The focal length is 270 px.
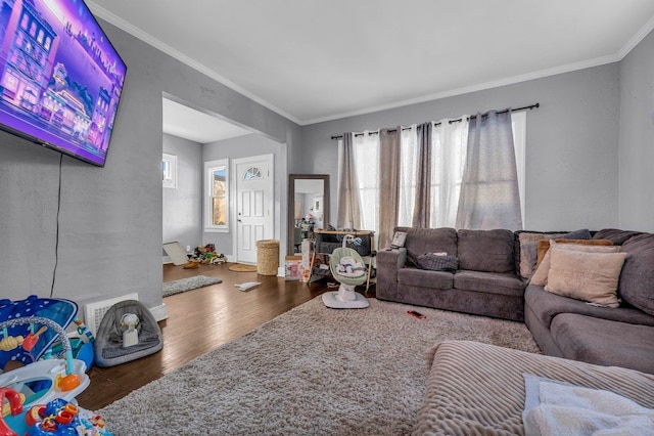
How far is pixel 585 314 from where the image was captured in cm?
166

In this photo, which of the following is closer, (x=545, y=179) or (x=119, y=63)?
(x=119, y=63)

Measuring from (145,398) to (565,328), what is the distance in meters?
2.31

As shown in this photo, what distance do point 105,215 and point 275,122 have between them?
2557 mm

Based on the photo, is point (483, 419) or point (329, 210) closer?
point (483, 419)

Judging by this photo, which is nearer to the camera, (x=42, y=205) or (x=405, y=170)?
(x=42, y=205)

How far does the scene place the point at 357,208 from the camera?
4066 millimetres

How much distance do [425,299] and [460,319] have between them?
393mm

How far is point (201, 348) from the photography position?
6.55ft

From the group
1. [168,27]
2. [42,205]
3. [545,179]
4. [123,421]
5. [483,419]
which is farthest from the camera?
[545,179]

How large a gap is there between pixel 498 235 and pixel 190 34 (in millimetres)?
3632

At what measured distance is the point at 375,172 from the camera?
3.97 meters

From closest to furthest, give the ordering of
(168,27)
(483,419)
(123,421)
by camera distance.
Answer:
(483,419) < (123,421) < (168,27)

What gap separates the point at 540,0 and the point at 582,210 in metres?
2.09

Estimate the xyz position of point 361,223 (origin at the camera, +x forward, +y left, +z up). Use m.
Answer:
(4.06, -0.51, -0.08)

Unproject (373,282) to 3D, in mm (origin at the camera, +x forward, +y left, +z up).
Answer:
(3805, -654, -912)

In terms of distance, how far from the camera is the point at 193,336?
86.4 inches

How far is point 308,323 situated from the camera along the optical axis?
7.84 ft

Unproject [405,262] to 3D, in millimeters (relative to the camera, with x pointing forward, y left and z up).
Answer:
(3275, -946, -538)

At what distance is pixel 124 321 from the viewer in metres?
1.94

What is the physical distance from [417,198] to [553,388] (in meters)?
2.99

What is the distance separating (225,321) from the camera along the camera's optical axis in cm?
248

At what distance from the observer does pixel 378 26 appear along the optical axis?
2297 millimetres
